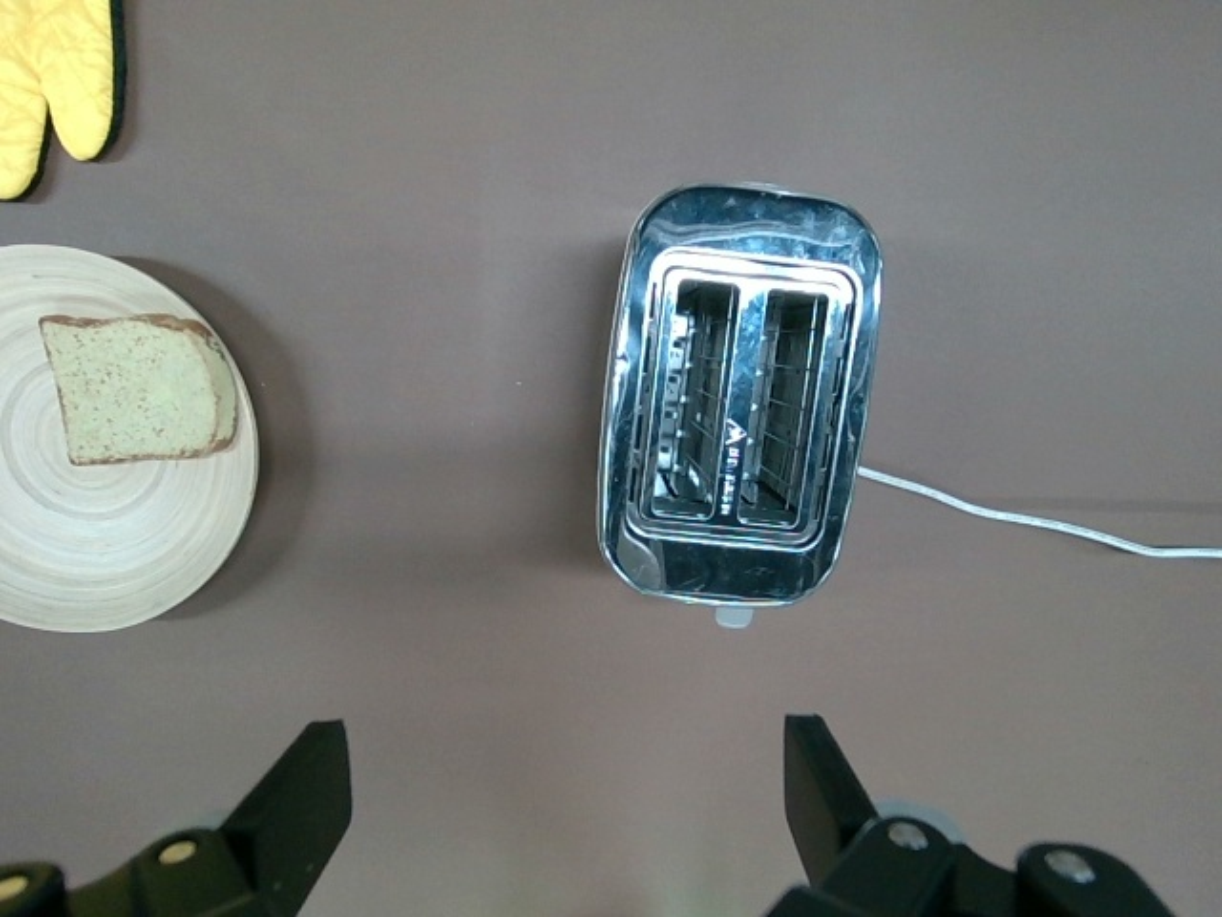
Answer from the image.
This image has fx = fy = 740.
Give an estimate of the overall length of the toaster.
a) 5.5in
b) 3.2in
c) 9.7in
Answer: c
What does the toaster measure across?
a) 6.1in
b) 3.3in
Answer: a
depth from camera for the toaster
a) 25.5in
b) 16.8in
Answer: b
From the camera, how far is the plate?
a) 24.1in
b) 68.8in
c) 40.7in
Answer: a
